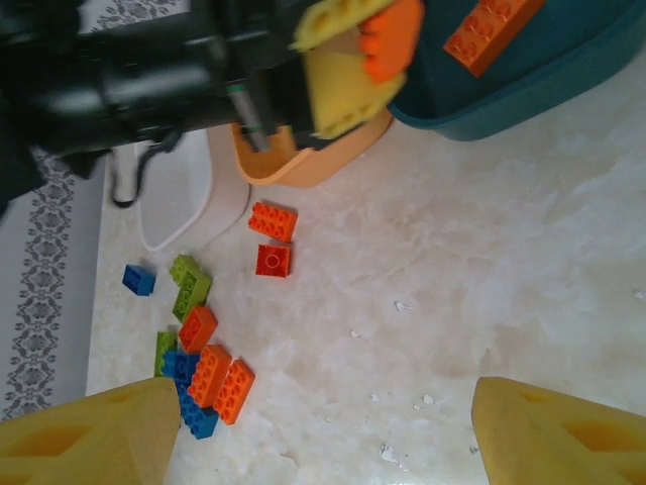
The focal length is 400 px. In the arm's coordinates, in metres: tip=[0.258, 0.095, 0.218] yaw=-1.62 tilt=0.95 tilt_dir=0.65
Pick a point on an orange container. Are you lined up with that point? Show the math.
Orange container: pixel (317, 164)
Spot straight below the gripper: (548, 357)
Error right in the picture ~ -0.152 m
Error up in the picture ~ 0.161 m
Picture right, in the arm's axes = (cos(yaw), sin(yaw)) = (cos(-1.62), sin(-1.62)) = (-0.049, -0.999)
Picture up, in the arm's axes = (-sin(yaw), cos(yaw)) = (0.999, -0.049)
Move = error right * picture right + error up * picture up = -0.152 * (-0.049, -0.999) + 0.161 * (0.999, -0.049) = (0.168, 0.144) m
Target = tip + move = (0.258, 0.095) + (0.168, 0.144) = (0.426, 0.239) m
Distance to move = sqrt(0.168**2 + 0.144**2) = 0.221 m
Lined up (within 0.02 m)? 0.221 >= 0.02, so no
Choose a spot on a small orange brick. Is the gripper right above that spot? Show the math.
Small orange brick: pixel (214, 363)
Spot straight below the gripper: (548, 357)
Error right in the picture ~ -0.330 m
Error up in the picture ~ -0.014 m
Picture right, in the arm's axes = (cos(yaw), sin(yaw)) = (cos(-1.62), sin(-1.62)) = (-0.049, -0.999)
Picture up, in the arm's axes = (-sin(yaw), cos(yaw)) = (0.999, -0.049)
Move = error right * picture right + error up * picture up = -0.330 * (-0.049, -0.999) + (-0.014) * (0.999, -0.049) = (0.002, 0.330) m
Target = tip + move = (0.258, 0.095) + (0.002, 0.330) = (0.260, 0.425) m
Distance to move = sqrt(0.002**2 + 0.330**2) = 0.330 m
Lined up (within 0.02 m)? 0.330 >= 0.02, so no
